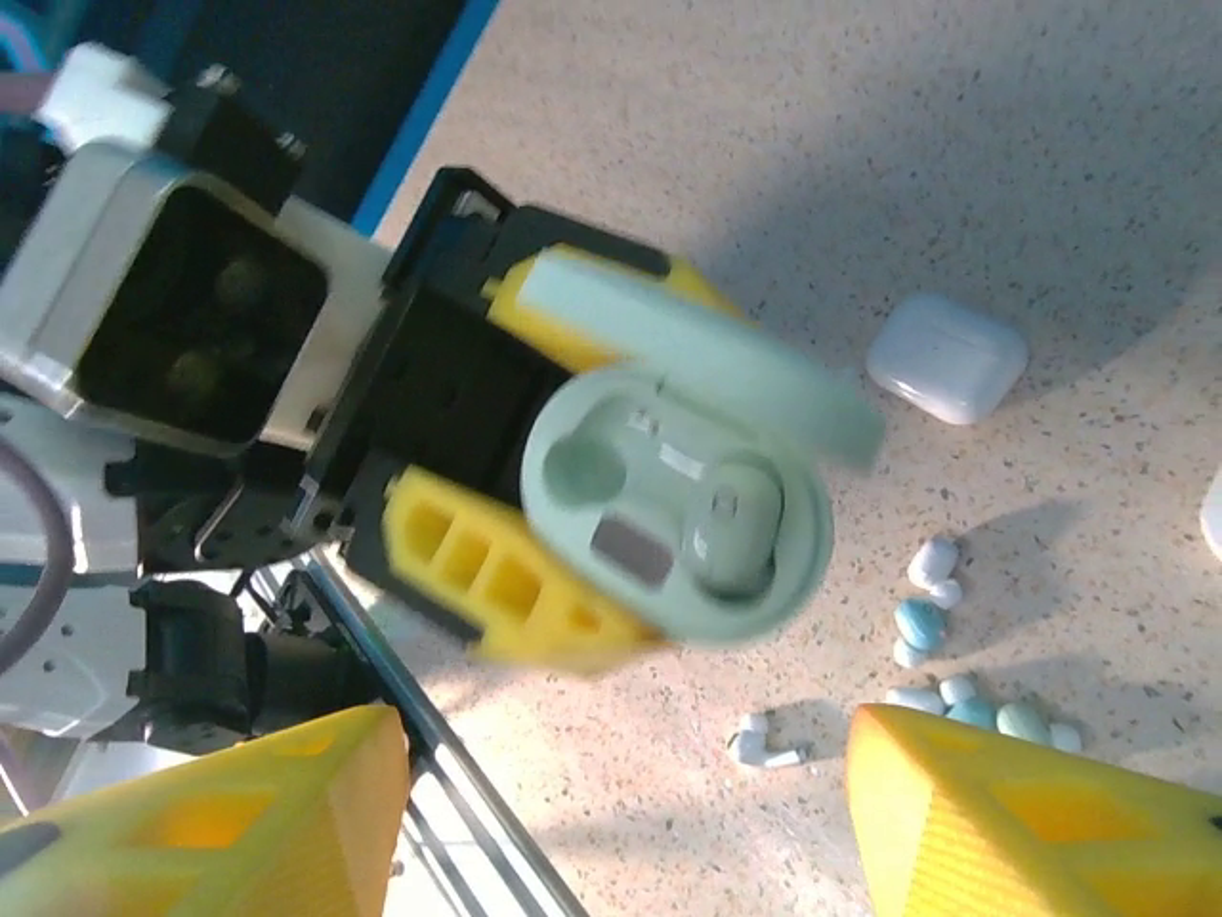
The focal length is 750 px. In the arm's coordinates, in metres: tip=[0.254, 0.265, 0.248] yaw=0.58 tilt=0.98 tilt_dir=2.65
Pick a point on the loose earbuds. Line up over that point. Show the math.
Loose earbuds: pixel (921, 621)
Where the gripper would land: (995, 741)
Error right in the picture ≈ -0.017 m
Error up in the picture ≈ 0.043 m
Picture right, in the arm's axes = (cos(yaw), sin(yaw)) = (cos(0.58), sin(0.58)) = (0.836, 0.548)
Picture up, in the arm's axes = (-sin(yaw), cos(yaw)) = (-0.548, 0.836)
Move = error right × picture right + error up × picture up = -0.017 × (0.836, 0.548) + 0.043 × (-0.548, 0.836) = (-0.038, 0.027) m
Goal = tip + move = (0.254, 0.265) + (-0.038, 0.027) = (0.216, 0.292) m
Distance to move = √((-0.038)² + 0.027²) = 0.047 m
Lined up already (within 0.02 m)? 0.047 ≥ 0.02, so no
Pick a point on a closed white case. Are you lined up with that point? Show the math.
Closed white case: pixel (949, 356)
Where the gripper would land: (995, 741)
Error right in the picture ≈ 0.011 m (measured parallel to the ground, though from here the point appears left of the landing spot)
Error up in the picture ≈ 0.146 m
Picture right, in the arm's axes = (cos(yaw), sin(yaw)) = (cos(0.58), sin(0.58)) = (0.836, 0.548)
Picture up, in the arm's axes = (-sin(yaw), cos(yaw)) = (-0.548, 0.836)
Move = error right × picture right + error up × picture up = 0.011 × (0.836, 0.548) + 0.146 × (-0.548, 0.836) = (-0.071, 0.128) m
Goal = tip + move = (0.254, 0.265) + (-0.071, 0.128) = (0.183, 0.393) m
Distance to move = √((-0.071)² + 0.128²) = 0.146 m
Lined up (within 0.02 m)? 0.146 ≥ 0.02, so no
